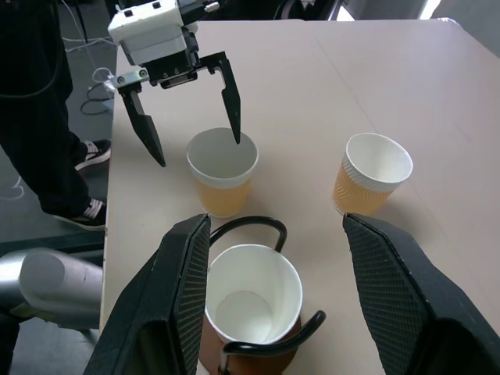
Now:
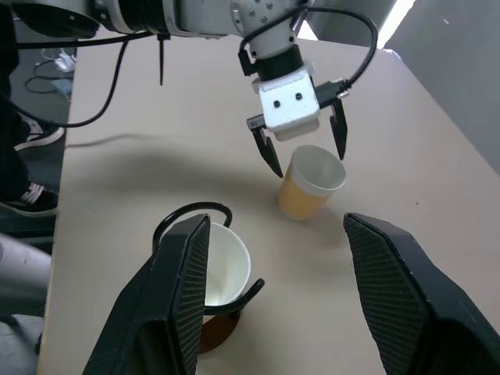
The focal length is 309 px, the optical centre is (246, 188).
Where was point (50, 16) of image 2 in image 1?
moved
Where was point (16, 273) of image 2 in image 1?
[77, 290]
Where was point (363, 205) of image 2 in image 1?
[435, 197]
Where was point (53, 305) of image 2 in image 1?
hidden
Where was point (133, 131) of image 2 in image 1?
[173, 140]
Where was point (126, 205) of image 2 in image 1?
[171, 218]
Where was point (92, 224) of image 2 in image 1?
[139, 240]
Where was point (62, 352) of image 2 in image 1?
out of view
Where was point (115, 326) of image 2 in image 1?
on the gripper
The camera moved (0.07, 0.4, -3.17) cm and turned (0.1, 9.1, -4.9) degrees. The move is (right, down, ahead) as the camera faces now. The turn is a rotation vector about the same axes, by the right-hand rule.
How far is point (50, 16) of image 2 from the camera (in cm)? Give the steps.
Match in image 1: it moved, so can't triangulate
Estimated depth ~ 26.3 cm
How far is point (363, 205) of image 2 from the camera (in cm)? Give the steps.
Match in image 1: (435, 197)
Lens distortion: small
With the camera's turn undone = (435, 197) rotated by (-0.1, -9.1, 4.9) degrees = (372, 210)
Disparity in x = 372 - 363 = 9 px, too small to triangulate
Estimated depth ~ 45.6 cm
